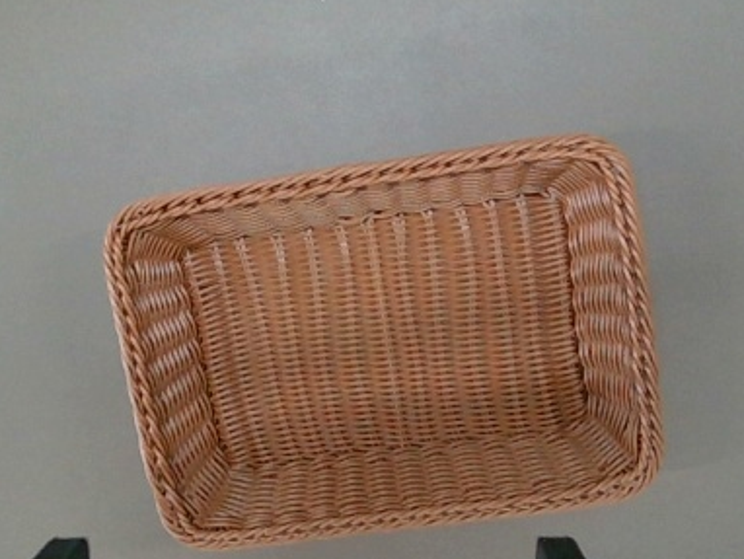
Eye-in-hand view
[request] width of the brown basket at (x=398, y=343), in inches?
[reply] 9.4 in
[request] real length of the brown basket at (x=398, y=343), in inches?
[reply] 13.4 in
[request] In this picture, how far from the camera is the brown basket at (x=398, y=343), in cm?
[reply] 54.7 cm
